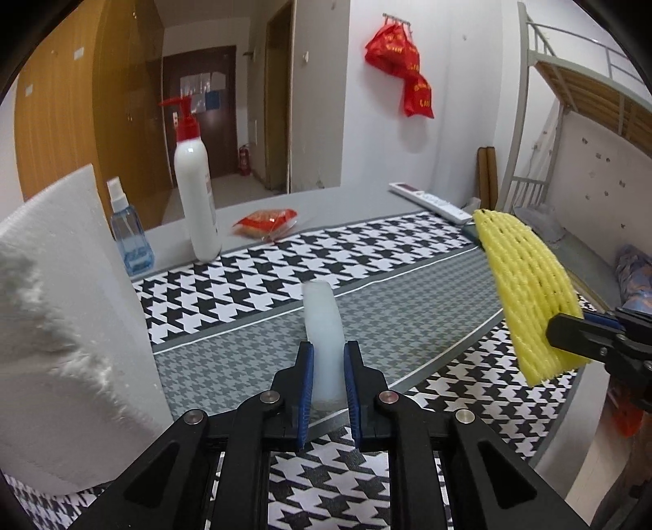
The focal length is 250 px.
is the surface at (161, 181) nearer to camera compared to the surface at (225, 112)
Yes
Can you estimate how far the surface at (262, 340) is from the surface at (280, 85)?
2.72 m
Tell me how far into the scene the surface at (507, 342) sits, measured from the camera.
0.20 m
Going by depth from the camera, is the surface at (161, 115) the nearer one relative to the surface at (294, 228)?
No
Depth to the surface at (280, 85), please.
1.92 m
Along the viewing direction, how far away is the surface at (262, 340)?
0.20 m
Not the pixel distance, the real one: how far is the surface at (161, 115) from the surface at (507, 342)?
3.92 m
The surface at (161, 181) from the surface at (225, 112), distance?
1.39 m
